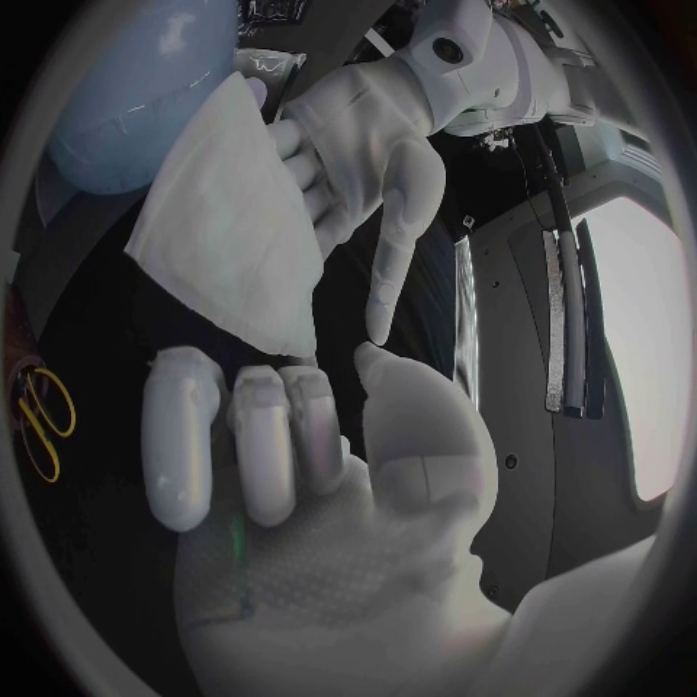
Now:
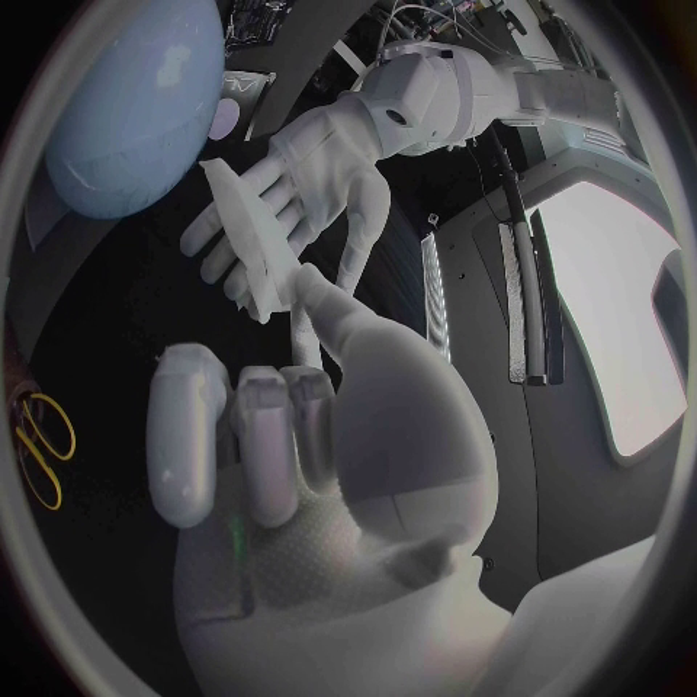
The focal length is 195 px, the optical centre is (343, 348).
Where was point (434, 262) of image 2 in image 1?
[468, 267]
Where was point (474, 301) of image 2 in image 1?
[507, 313]
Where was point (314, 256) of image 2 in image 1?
[347, 253]
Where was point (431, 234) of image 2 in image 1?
[466, 237]
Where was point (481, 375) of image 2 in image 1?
[509, 393]
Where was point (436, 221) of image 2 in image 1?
[471, 224]
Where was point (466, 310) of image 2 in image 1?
[499, 321]
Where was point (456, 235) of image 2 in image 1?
[492, 241]
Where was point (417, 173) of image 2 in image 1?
[453, 174]
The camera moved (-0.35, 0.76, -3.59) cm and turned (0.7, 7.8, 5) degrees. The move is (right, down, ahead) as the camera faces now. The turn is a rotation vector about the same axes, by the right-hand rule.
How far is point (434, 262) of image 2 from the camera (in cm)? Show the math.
In image 1: (468, 267)
Lens distortion: too large to triangulate
Depth ≈ 219.3 cm
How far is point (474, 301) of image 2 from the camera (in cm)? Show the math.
In image 1: (507, 313)
Lens distortion: too large to triangulate
Depth ≈ 153.8 cm
